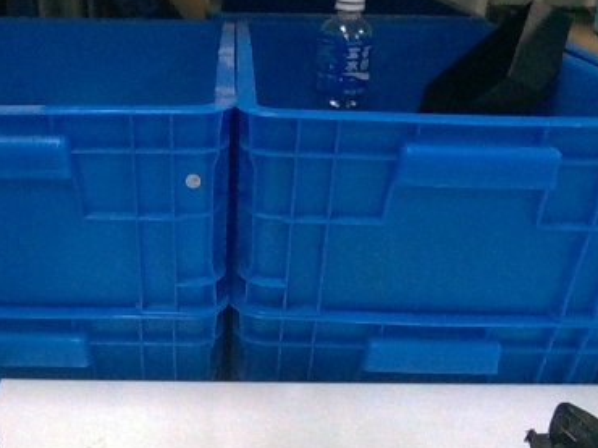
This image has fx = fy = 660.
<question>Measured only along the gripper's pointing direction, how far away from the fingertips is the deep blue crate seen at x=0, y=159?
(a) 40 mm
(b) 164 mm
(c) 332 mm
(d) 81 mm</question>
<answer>(c) 332 mm</answer>
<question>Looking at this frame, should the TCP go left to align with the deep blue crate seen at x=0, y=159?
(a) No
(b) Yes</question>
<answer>(b) Yes</answer>
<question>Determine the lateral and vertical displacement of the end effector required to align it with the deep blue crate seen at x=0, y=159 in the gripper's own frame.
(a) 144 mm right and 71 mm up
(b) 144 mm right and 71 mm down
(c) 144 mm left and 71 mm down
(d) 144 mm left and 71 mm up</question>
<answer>(c) 144 mm left and 71 mm down</answer>
